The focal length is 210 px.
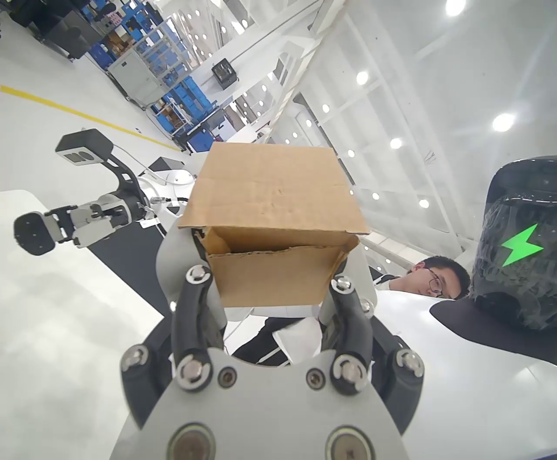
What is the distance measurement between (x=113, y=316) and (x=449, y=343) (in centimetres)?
72.9

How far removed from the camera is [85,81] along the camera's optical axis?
3.202m

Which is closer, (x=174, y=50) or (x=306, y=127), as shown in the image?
(x=174, y=50)

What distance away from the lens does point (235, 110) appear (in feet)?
24.392

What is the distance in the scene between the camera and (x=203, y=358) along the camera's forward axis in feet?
0.200

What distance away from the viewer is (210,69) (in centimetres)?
542.7

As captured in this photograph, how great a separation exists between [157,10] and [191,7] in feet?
4.162

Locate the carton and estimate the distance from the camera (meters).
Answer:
(270,205), 0.102 meters

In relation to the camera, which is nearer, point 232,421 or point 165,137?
point 232,421

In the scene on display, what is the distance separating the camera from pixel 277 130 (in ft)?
25.378

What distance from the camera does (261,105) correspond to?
7301 millimetres

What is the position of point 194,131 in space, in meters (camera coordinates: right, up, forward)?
(-2.495, 3.287, 6.633)

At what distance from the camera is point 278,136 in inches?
308.33

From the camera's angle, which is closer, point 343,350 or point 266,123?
point 343,350

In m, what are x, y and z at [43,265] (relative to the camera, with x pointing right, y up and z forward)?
(-0.561, -0.080, 0.472)

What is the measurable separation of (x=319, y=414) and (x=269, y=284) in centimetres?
7.2

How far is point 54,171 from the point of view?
1570mm

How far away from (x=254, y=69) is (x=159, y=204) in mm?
6850
